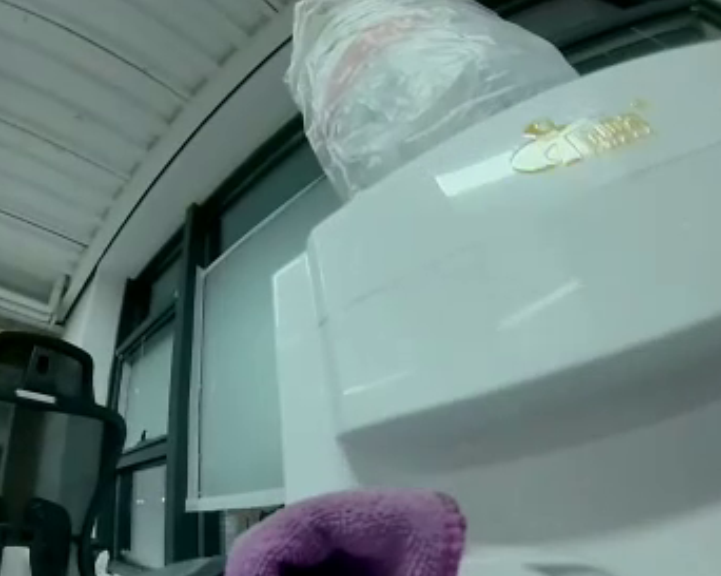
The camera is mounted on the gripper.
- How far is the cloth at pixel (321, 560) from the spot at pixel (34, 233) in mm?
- 2988 millimetres.
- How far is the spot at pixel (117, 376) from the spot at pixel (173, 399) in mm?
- 944 millimetres.
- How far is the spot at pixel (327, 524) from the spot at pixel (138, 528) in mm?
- 1924 millimetres.
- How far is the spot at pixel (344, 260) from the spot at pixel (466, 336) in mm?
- 61 millimetres.
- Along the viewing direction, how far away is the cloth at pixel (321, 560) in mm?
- 66 millimetres.
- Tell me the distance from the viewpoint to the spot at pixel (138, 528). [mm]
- 1080 millimetres.
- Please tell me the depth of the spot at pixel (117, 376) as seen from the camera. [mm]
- 1617 millimetres.
